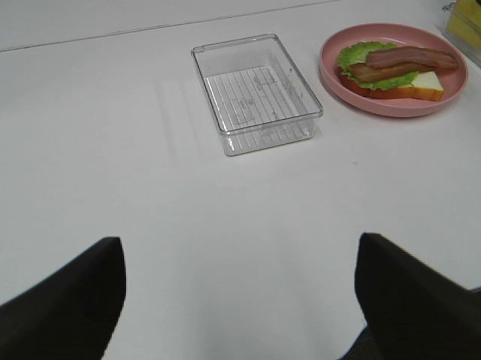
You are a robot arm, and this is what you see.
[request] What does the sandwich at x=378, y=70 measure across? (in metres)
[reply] Close to 0.077 metres.
